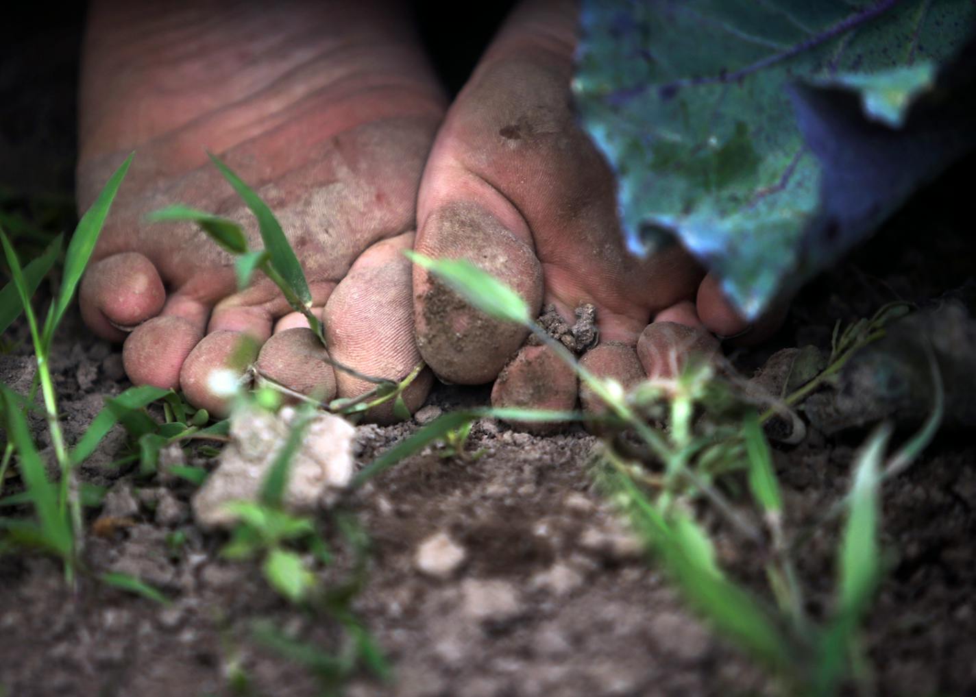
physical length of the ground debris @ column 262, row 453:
3 cm
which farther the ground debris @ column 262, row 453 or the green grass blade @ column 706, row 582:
the ground debris
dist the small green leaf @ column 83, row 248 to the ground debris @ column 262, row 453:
6 cm
